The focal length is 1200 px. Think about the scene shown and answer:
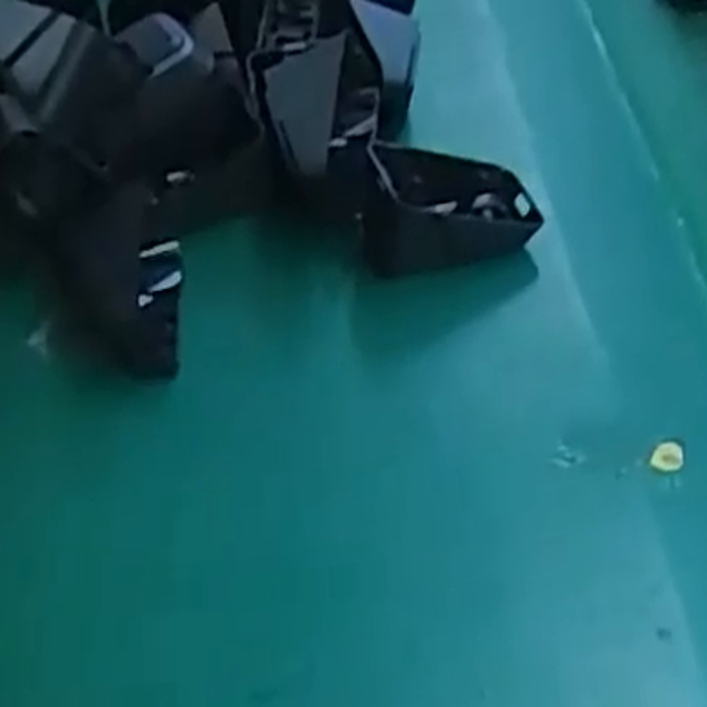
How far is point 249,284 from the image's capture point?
465mm

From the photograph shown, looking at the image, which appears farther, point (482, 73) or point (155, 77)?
point (482, 73)

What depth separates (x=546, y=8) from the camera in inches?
23.31

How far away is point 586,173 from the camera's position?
1.703ft

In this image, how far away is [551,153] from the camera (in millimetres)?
530

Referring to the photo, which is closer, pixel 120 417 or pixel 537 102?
pixel 120 417

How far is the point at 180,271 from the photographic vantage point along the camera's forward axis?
464mm

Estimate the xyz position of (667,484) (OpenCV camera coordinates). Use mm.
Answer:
(105, 44, 399)

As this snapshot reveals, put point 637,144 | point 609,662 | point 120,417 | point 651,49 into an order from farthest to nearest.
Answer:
point 651,49, point 637,144, point 120,417, point 609,662

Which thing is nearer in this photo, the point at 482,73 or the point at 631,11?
the point at 482,73

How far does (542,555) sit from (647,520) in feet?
0.125

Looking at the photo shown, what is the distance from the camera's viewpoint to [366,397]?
0.432 metres

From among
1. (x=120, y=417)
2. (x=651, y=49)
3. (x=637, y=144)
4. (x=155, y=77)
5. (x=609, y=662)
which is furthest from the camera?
(x=651, y=49)

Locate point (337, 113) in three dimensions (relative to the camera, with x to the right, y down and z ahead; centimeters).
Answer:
(-0.6, -9.4, 47.2)

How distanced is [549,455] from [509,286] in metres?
0.087

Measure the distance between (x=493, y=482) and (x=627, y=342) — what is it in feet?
0.297

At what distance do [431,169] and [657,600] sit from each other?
190 millimetres

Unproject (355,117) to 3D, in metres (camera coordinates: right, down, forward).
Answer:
(0.001, -0.095, 0.483)

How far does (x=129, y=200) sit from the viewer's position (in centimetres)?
44.5

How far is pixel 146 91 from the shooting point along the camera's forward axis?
47.9 centimetres

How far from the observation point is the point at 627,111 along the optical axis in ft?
1.810

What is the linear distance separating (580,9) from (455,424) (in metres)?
0.272

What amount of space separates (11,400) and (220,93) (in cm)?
15.3
